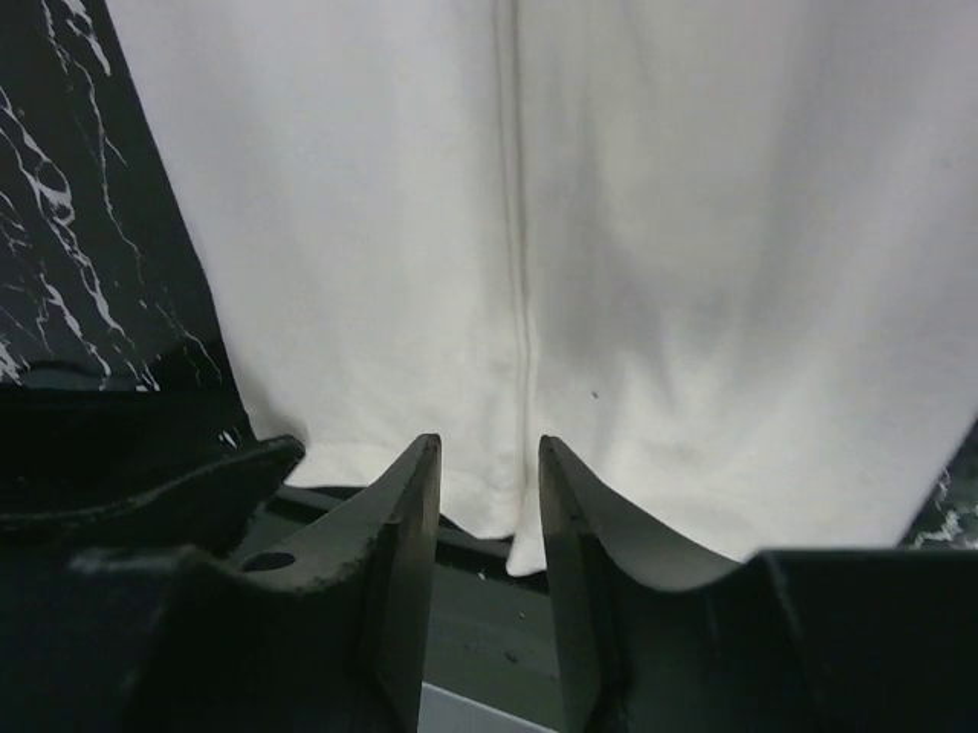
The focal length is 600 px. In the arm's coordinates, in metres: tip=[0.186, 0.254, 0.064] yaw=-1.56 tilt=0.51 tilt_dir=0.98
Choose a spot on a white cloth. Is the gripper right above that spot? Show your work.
White cloth: pixel (663, 235)
Spot straight below the gripper: (560, 346)
Offset right in the image ≈ 0.026 m
Offset up in the image ≈ 0.041 m
Image right, in the arm's axes = (cos(yaw), sin(yaw)) = (cos(-1.56), sin(-1.56)) = (0.011, -1.000)
Image up, in the arm's axes = (-sin(yaw), cos(yaw)) = (1.000, 0.011)
Move = offset right * image right + offset up * image up = 0.026 * (0.011, -1.000) + 0.041 * (1.000, 0.011) = (0.041, -0.026) m
Target = tip + move = (0.186, 0.254) + (0.041, -0.026) = (0.227, 0.228) m
Length of the move = sqrt(0.041^2 + (-0.026)^2) = 0.049 m
Lined up (within 0.02 m)? 0.049 >= 0.02, so no
